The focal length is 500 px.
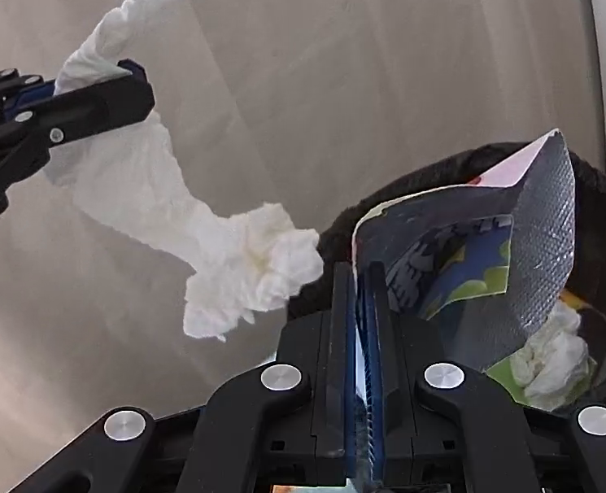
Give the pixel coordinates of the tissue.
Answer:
[218, 238]

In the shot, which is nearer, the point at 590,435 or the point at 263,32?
the point at 590,435

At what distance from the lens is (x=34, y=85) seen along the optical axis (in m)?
0.177

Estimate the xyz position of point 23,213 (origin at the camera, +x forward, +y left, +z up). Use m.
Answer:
(0.547, 0.344, 0.026)

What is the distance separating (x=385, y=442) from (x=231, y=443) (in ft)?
0.079

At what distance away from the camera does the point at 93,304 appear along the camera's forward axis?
64.1 centimetres

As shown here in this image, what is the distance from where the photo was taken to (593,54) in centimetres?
114.4

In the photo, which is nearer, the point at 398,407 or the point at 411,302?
the point at 398,407

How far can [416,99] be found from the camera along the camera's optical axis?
82.0cm

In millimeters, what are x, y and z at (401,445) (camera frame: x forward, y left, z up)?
(74, -15, -32)

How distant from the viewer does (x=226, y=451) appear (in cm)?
7.0

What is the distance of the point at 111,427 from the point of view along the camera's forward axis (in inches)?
2.89

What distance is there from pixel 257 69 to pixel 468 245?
0.579 meters

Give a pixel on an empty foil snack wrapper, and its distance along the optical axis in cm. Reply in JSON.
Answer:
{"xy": [477, 255], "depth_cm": 13.3}

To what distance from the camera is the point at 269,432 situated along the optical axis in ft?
0.260

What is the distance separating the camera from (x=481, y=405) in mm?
75

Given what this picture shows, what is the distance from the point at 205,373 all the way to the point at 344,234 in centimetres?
50.2

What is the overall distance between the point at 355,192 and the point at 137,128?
2.145 feet
